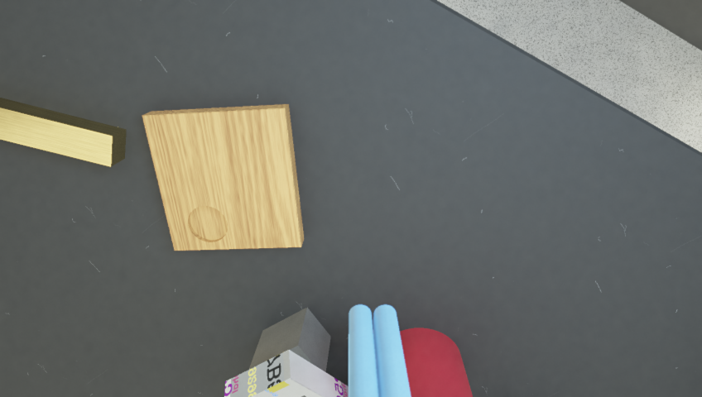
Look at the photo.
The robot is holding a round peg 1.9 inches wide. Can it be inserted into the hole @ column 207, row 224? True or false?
false
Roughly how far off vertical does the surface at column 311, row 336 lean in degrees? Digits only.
0
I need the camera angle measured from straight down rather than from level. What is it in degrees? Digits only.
23
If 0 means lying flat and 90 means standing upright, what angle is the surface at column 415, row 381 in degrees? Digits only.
88
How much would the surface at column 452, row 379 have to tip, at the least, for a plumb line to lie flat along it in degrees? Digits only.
2
